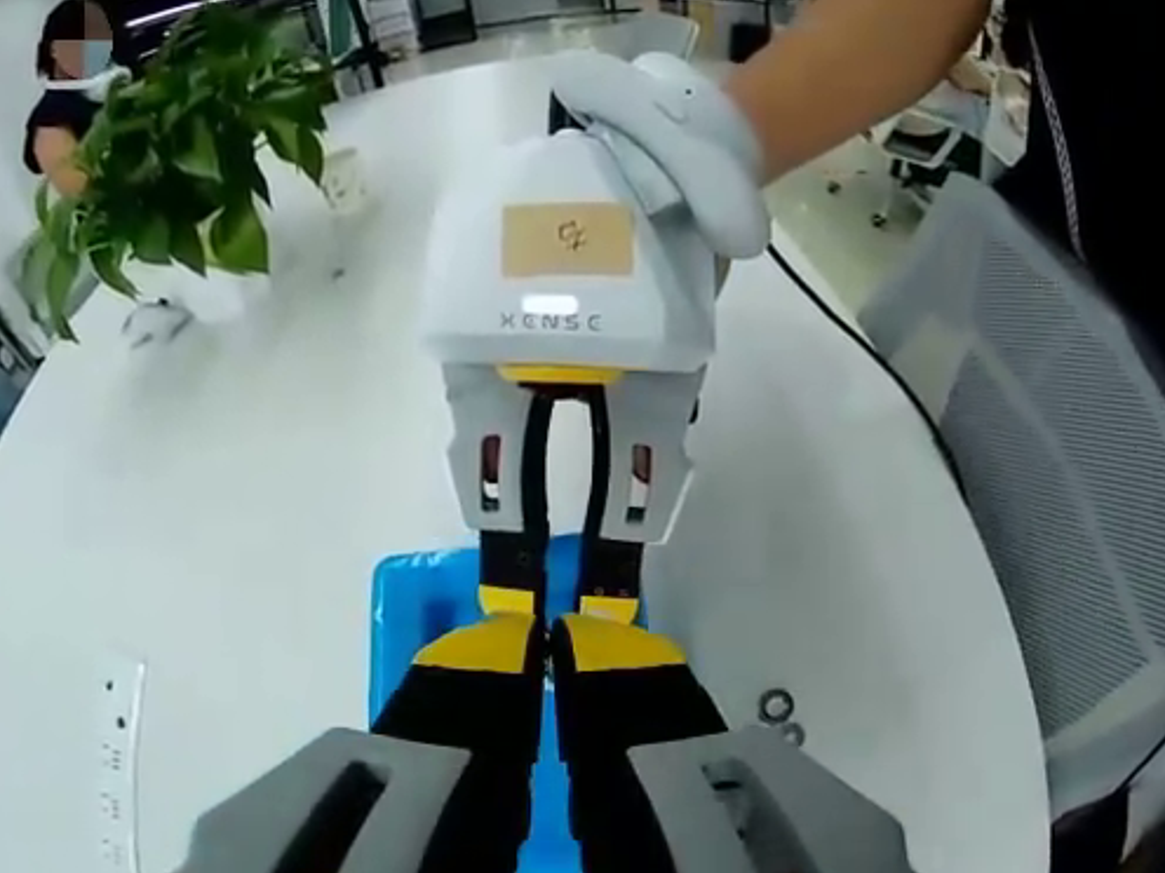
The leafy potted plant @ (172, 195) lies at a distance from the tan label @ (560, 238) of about 43.9 cm.
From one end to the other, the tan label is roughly 2.5 cm.
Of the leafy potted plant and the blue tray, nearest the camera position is the blue tray.
